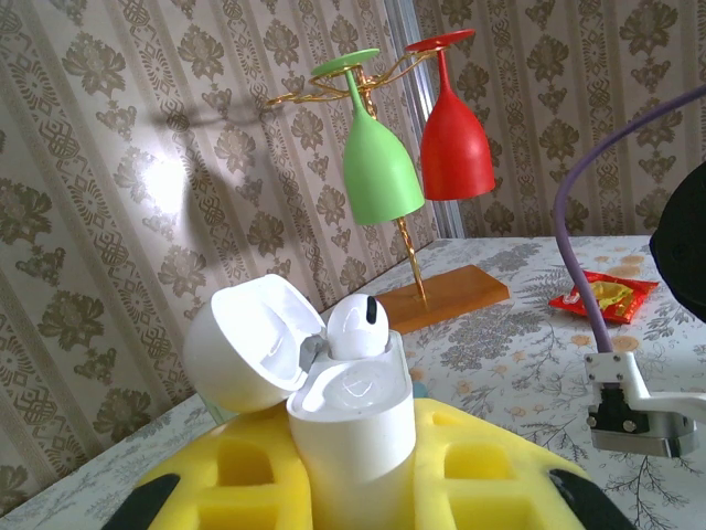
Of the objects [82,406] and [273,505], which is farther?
[82,406]

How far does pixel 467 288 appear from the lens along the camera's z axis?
24.35 inches

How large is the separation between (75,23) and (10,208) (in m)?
0.23

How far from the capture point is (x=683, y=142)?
0.62 meters

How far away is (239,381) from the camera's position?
0.07 m

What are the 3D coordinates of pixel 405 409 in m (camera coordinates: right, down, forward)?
(0.007, 0.022, 0.066)

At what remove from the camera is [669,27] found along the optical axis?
1.907ft

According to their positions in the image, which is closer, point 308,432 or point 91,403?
point 308,432

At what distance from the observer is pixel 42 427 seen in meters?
0.49

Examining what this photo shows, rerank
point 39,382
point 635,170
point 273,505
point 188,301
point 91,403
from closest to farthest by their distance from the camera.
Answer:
point 273,505 < point 39,382 < point 91,403 < point 188,301 < point 635,170

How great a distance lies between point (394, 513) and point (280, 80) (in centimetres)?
71.4

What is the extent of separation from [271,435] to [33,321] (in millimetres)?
540

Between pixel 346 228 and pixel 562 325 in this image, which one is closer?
pixel 562 325

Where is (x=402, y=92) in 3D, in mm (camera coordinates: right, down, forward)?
(92, -351, 868)

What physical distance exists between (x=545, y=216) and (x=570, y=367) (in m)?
0.46

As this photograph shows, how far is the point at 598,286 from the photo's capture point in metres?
0.52

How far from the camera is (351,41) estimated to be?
77.7 cm

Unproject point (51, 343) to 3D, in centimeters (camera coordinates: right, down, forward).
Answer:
(-35.3, 9.0, 49.1)

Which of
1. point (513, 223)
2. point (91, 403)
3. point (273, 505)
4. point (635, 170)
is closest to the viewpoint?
point (273, 505)

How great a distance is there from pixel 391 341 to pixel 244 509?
45 millimetres

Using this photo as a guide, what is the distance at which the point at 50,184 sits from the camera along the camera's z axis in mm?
487

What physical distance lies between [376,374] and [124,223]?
556 millimetres

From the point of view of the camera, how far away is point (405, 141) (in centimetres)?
88.0
